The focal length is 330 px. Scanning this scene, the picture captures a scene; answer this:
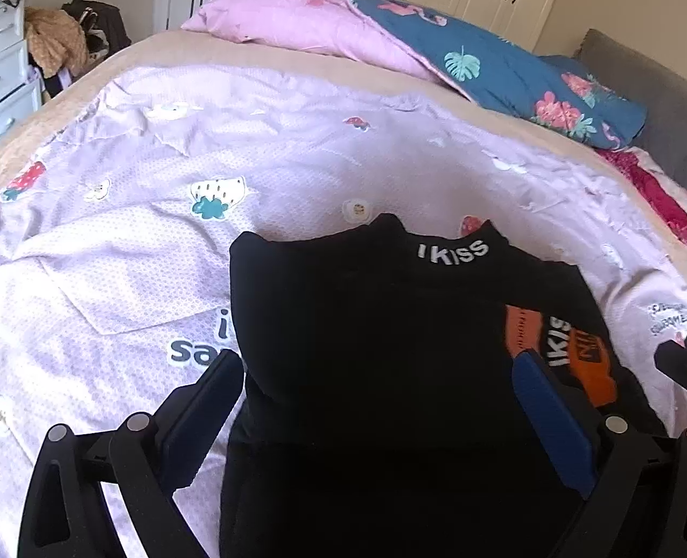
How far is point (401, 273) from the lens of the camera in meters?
0.294

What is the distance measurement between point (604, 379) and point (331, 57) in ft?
3.438

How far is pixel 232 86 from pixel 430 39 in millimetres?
711

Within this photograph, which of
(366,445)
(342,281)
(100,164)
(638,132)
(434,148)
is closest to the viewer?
(366,445)

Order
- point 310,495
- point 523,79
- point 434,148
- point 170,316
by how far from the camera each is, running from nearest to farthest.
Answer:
point 310,495
point 170,316
point 434,148
point 523,79

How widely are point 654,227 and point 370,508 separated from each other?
3.443ft

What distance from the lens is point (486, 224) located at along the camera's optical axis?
0.351m

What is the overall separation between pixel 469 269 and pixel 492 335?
0.081 meters

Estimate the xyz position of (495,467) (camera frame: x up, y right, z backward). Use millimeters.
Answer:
(-134, 102, -188)

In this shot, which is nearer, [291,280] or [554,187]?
[291,280]

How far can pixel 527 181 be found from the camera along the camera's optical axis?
50.3cm

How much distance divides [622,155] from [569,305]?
3.856 feet

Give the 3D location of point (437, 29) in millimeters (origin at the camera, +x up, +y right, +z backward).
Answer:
(785, 279, -797)

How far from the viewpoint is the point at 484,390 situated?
0.229 metres

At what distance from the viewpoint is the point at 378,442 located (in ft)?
0.627

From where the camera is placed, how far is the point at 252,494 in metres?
0.150

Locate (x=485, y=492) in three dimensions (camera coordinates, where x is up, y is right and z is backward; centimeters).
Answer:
(-14.5, 9.0, -17.4)

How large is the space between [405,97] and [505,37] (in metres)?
2.420

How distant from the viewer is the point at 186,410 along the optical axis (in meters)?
0.075

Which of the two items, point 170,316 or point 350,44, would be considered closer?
point 170,316

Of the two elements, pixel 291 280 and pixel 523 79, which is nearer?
pixel 291 280

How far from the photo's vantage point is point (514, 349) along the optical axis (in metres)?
0.261

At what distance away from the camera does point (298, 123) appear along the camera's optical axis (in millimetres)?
440
